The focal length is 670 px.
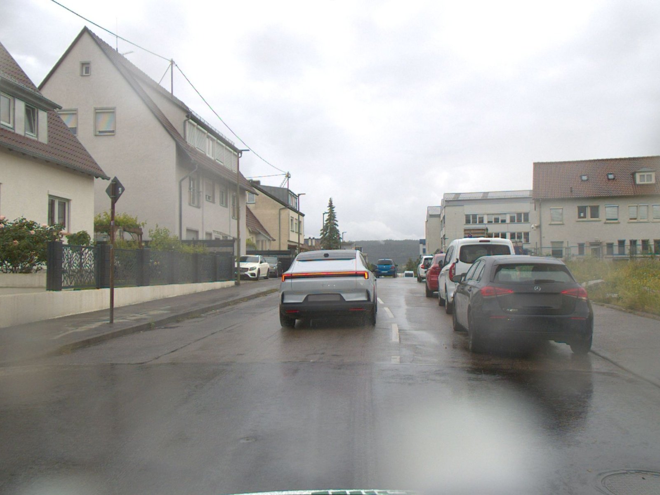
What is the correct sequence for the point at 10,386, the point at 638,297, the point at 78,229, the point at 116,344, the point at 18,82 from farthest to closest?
the point at 78,229 → the point at 18,82 → the point at 638,297 → the point at 10,386 → the point at 116,344

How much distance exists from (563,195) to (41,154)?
52171 millimetres

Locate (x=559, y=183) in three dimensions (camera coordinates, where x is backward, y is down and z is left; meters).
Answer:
(-65.55, -6.00, -22.61)

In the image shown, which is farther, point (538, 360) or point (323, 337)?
point (323, 337)

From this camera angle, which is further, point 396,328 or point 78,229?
point 78,229

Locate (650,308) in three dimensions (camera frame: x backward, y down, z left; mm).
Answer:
(-15140, 1318, -7285)

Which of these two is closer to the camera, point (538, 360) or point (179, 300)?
point (538, 360)

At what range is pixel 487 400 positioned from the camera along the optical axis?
9.58 meters

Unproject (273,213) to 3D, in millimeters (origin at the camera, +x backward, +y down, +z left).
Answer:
(-68879, -3302, 5852)

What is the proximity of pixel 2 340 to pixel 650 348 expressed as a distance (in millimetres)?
10666

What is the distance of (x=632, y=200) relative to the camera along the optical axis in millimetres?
61803

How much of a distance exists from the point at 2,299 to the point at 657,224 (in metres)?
60.4

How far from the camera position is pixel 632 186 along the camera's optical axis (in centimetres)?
6255

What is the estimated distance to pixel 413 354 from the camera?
9826mm

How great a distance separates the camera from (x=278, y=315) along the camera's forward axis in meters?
12.8

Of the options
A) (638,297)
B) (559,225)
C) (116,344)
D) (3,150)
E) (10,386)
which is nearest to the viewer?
(116,344)

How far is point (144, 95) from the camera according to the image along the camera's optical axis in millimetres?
35350

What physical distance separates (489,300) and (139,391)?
5059mm

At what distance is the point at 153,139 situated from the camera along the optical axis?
3437 cm

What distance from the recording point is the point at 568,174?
66942 millimetres

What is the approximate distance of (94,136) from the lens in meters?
34.7

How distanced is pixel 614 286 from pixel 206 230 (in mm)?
25284

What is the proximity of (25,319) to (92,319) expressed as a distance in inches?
113
